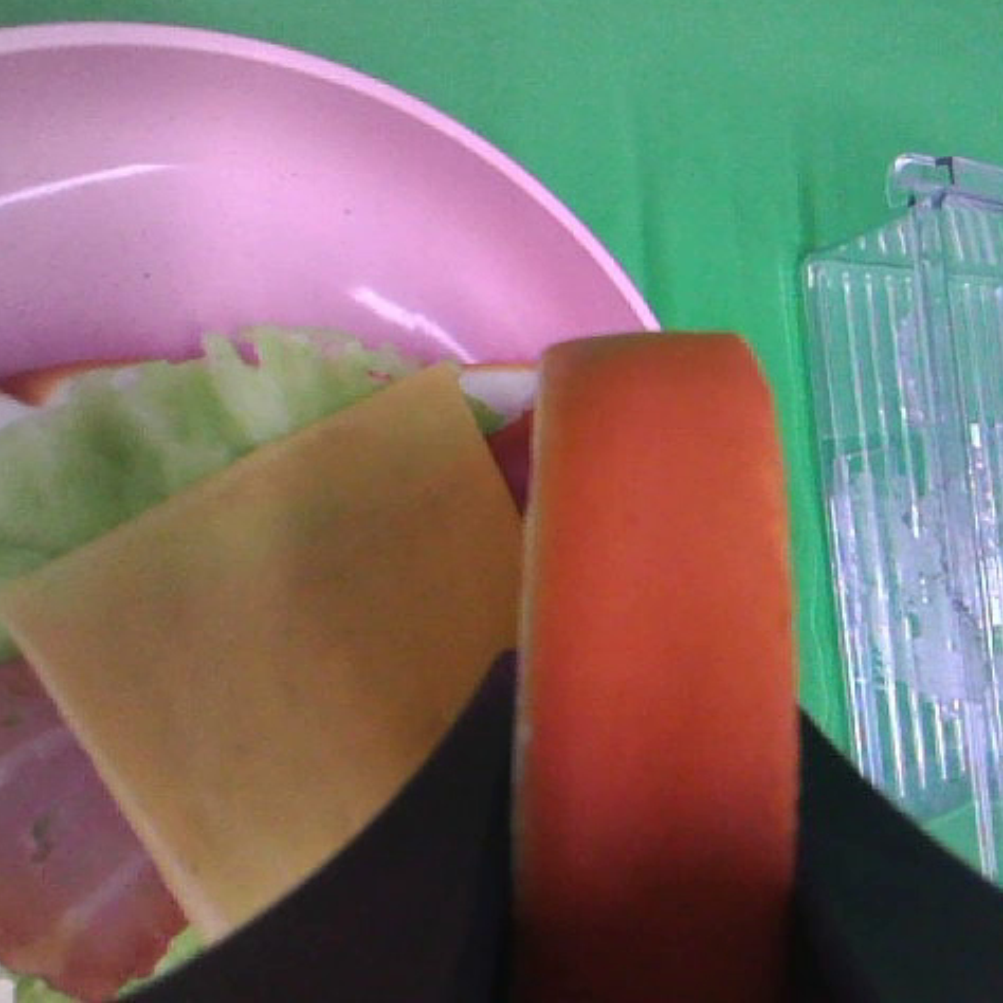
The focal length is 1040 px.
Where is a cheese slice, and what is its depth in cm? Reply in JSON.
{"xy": [261, 652], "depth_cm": 15.9}
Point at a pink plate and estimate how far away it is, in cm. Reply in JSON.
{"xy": [163, 187], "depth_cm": 18.5}
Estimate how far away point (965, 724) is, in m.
0.269
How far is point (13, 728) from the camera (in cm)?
14.5
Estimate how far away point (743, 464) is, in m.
0.080
